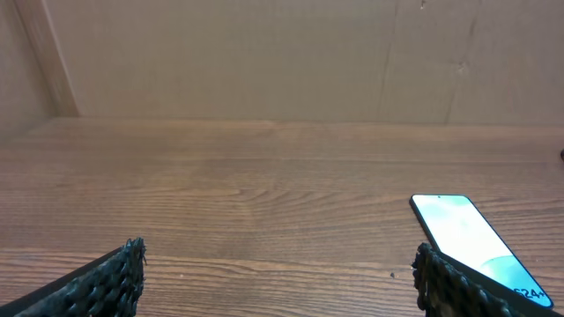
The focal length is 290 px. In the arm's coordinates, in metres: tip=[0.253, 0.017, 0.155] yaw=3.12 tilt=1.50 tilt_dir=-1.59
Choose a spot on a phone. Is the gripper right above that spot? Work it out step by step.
Phone: at (463, 236)
Spot straight below the gripper: below the picture
Gap right in the picture ≈ 0.201 m
Gap up in the picture ≈ 0.164 m
Picture right, in the arm's axes = (cos(yaw), sin(yaw)) = (cos(3.12), sin(3.12)) = (-1.000, 0.022)
Picture up, in the arm's axes = (-sin(yaw), cos(yaw)) = (-0.022, -1.000)
Move = gap right × picture right + gap up × picture up = 0.201 × (-1.000, 0.022) + 0.164 × (-0.022, -1.000) = (-0.205, -0.160) m
Target = tip + move = (0.253, 0.017) + (-0.205, -0.160) = (0.048, -0.143) m
Distance to move = √((-0.205)² + (-0.160)²) = 0.260 m
Lined up (within 0.02 m)? 0.260 ≥ 0.02, so no
